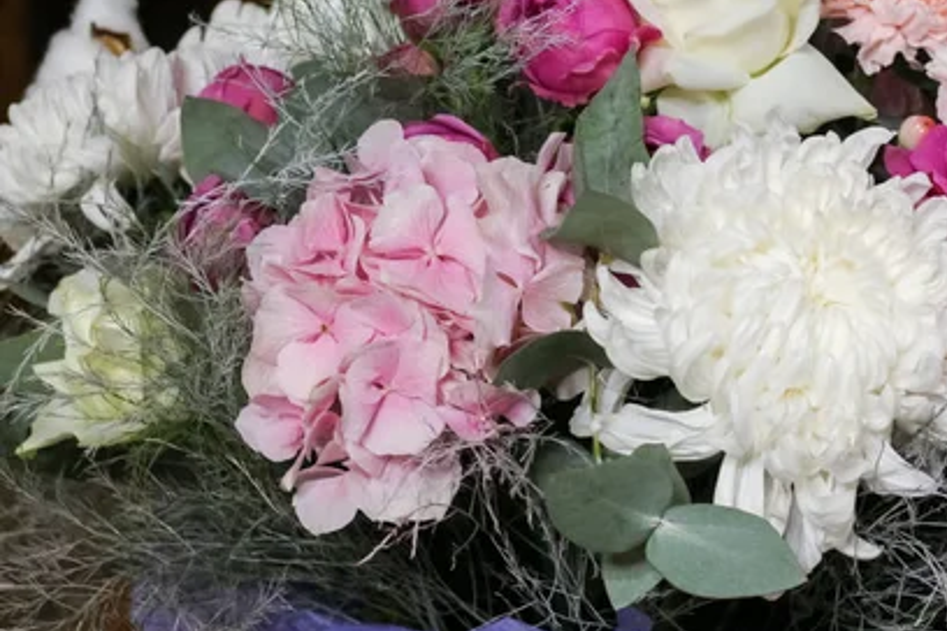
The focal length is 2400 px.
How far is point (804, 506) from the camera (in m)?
0.74
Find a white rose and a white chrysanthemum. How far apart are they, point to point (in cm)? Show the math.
White rose: at (732, 22), depth ≈ 80.9 cm
White chrysanthemum: at (797, 325), depth ≈ 73.3 cm
Offset across the image ≈ 10.3 cm
Depth offset = 80.9 − 73.3 = 7.6 cm
Total distance = √(offset across the image² + depth offset²) = √(10.3² + 7.6²) = 12.8 cm
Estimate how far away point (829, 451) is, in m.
0.73
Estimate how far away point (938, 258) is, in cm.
75.6
